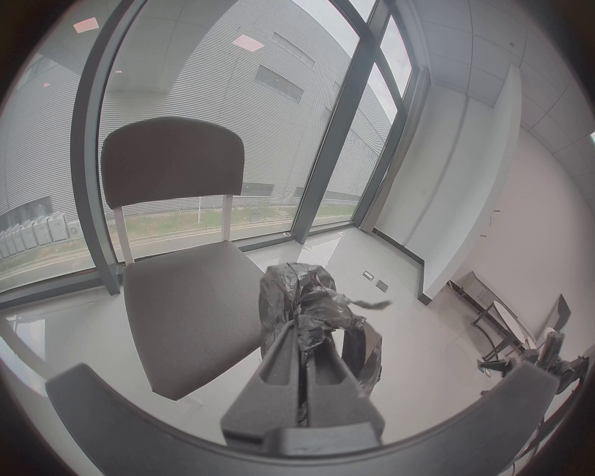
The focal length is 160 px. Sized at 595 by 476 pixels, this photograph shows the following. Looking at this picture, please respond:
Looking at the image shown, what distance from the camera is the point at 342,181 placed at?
1753 mm

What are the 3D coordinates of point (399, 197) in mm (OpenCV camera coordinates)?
(1705, -690, 2344)

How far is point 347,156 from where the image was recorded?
1.550 meters

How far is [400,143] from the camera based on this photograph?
1.905 m

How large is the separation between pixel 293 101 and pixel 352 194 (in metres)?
1.549

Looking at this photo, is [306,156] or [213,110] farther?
[306,156]

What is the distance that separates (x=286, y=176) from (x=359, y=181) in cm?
135.9

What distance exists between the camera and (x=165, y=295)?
0.957 feet

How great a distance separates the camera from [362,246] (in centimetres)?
205.2

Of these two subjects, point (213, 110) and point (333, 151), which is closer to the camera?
point (213, 110)

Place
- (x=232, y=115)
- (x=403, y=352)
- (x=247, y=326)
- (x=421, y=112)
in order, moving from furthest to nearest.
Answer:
1. (x=421, y=112)
2. (x=403, y=352)
3. (x=232, y=115)
4. (x=247, y=326)

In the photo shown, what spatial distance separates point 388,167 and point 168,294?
2795 mm

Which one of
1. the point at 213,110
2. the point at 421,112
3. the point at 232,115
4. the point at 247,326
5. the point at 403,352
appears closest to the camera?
the point at 247,326

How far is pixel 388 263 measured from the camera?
1.901m

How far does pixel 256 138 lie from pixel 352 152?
3.855 feet

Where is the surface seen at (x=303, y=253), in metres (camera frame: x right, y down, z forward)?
(0.060, 0.133, 1.464)

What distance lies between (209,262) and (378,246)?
235.9 cm

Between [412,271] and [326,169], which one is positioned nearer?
[326,169]

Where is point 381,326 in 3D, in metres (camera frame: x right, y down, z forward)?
(0.602, 0.622, 0.979)

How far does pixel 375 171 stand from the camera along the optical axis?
2.275 meters

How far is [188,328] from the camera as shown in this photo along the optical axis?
0.257 meters

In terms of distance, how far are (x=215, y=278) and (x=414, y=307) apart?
1.702m

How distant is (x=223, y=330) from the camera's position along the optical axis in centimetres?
28.6
